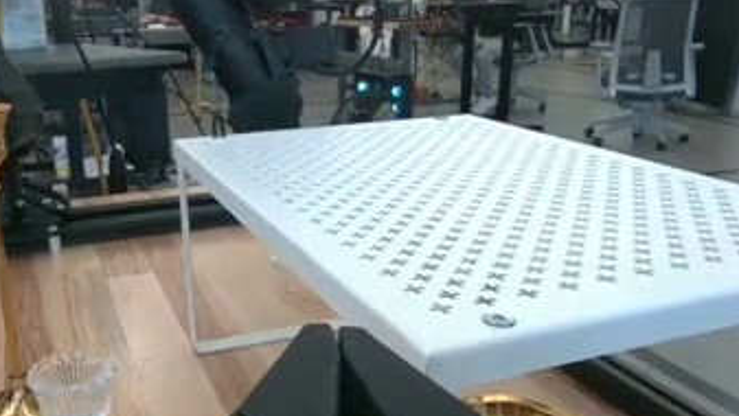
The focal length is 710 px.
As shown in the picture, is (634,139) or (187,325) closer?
(187,325)

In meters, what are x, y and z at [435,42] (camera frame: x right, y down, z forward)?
(0.390, -1.028, 4.587)

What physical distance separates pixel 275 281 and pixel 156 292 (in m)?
0.103

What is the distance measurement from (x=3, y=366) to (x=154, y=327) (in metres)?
0.113

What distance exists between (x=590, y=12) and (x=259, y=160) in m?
5.047

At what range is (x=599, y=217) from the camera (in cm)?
31.1

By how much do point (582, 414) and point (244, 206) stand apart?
265 millimetres

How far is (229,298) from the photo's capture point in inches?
22.89

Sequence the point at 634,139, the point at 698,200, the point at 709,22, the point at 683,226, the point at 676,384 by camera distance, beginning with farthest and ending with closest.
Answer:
the point at 709,22 → the point at 634,139 → the point at 676,384 → the point at 698,200 → the point at 683,226

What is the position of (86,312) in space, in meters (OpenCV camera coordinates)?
(-0.228, 0.084, 0.547)

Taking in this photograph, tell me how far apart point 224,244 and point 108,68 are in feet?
2.139

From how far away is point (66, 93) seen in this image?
1.180m

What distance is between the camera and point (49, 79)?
1.150m

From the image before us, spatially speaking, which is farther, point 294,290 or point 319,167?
point 294,290

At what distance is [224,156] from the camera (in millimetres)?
413

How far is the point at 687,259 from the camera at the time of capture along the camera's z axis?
0.265 m

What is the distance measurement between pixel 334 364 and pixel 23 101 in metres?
0.644

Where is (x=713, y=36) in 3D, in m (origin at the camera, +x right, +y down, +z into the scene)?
(2.426, -1.224, 5.519)

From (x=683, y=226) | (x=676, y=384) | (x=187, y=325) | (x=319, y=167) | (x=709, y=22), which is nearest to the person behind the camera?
(x=683, y=226)

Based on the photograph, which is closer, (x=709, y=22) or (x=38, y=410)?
(x=38, y=410)

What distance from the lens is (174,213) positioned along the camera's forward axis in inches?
29.62

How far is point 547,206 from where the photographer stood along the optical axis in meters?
0.327

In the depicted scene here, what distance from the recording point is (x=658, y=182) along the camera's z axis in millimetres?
366
